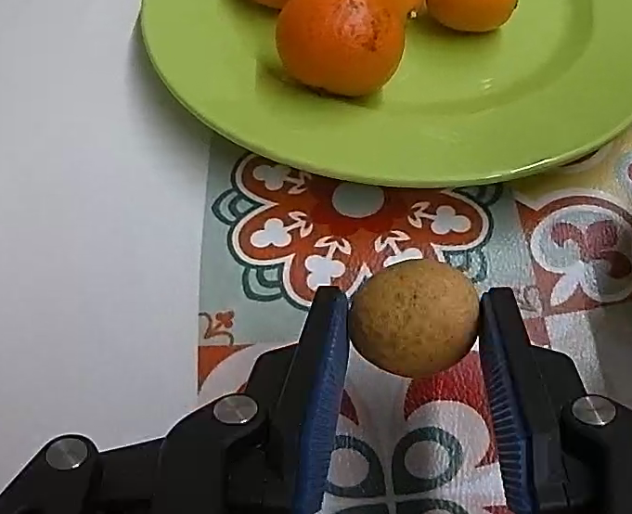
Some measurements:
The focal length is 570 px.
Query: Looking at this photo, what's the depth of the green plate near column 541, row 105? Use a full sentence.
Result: The range from the camera to the green plate near column 541, row 105 is 0.171 m.
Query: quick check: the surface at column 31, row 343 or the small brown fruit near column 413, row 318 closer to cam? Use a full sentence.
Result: In the depth comparison of the surface at column 31, row 343 and the small brown fruit near column 413, row 318, the closer one is the small brown fruit near column 413, row 318.
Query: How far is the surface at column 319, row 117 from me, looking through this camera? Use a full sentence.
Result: The estimated depth of the surface at column 319, row 117 from the camera is 0.174 m.
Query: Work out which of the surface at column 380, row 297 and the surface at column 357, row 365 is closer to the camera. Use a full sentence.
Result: Checking the surface at column 380, row 297 against the surface at column 357, row 365, the one with less depth is the surface at column 380, row 297.
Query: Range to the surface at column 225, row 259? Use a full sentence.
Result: From the lens, the surface at column 225, row 259 is about 0.172 m away.
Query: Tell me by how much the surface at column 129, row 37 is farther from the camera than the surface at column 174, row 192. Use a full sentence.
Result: Seen from the camera, the surface at column 129, row 37 lies further off than the surface at column 174, row 192 by about 0.038 m.
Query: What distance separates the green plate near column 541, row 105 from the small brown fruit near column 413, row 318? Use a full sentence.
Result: The actual distance between the green plate near column 541, row 105 and the small brown fruit near column 413, row 318 is close to 0.101 m.
